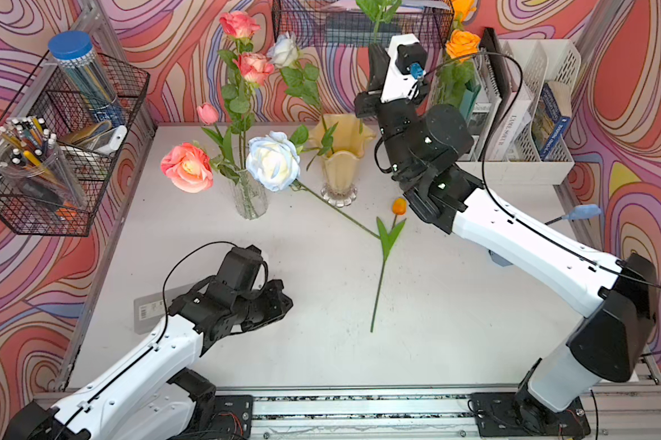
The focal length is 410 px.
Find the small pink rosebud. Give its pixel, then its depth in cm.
(209, 115), 82.1 cm
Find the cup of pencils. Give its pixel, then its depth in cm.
(33, 160), 60.0 cm
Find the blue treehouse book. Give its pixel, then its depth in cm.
(550, 122), 102.4 cm
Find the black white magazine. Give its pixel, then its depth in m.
(495, 60), 0.941 m
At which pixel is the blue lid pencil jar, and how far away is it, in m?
(76, 53), 0.708 m
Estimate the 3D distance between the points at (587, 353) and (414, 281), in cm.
46.2
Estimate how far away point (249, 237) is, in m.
1.00
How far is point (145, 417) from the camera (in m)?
0.56
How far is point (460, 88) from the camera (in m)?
0.88
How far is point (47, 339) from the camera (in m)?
0.81
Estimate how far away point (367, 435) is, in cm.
74.1
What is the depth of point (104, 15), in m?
0.97
